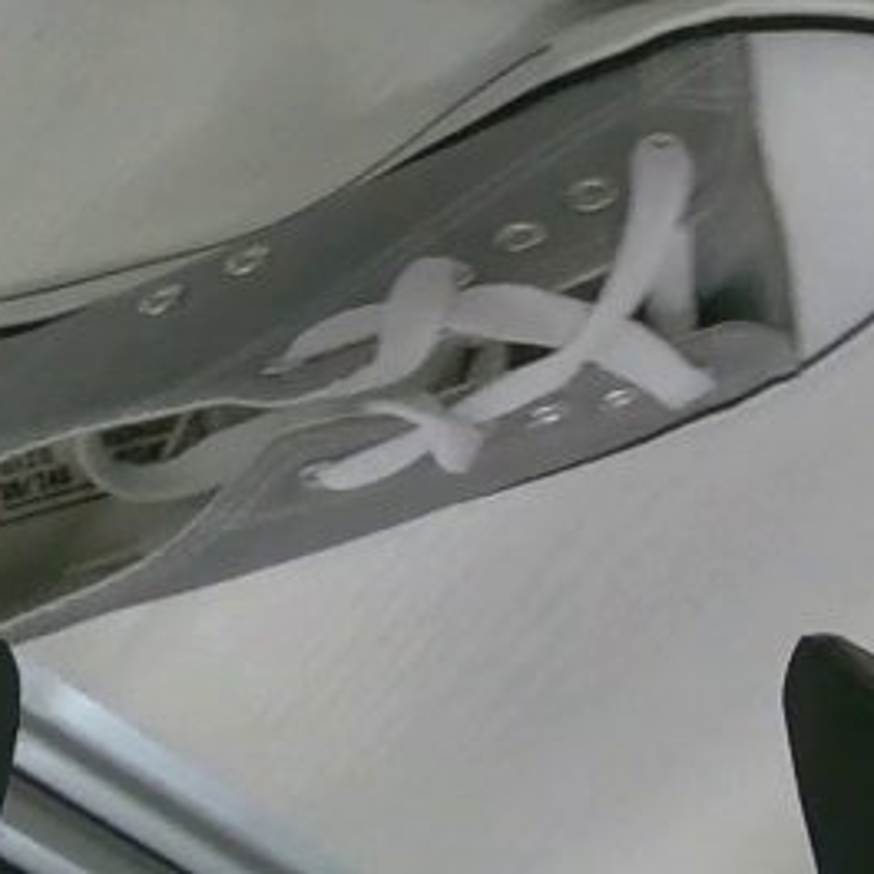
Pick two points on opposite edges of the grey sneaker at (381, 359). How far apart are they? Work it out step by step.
Physical span ≈ 6.5 cm
Opposite edges: (315, 202), (443, 508)
Span in the image = √((443 − 315)² + (508 − 202)²) = 332 px
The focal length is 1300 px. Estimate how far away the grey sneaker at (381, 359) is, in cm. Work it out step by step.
Depth = focal length × physical span ÷ span in the image = 1300 × 6.5 ÷ 332 = 25.5 cm
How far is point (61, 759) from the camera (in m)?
0.325
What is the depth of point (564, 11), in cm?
27.6
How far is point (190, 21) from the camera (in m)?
0.261
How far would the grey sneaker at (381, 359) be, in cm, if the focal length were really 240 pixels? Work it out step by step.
Depth = focal length × physical span ÷ span in the image = 240 × 6.5 ÷ 332 = 4.7 cm
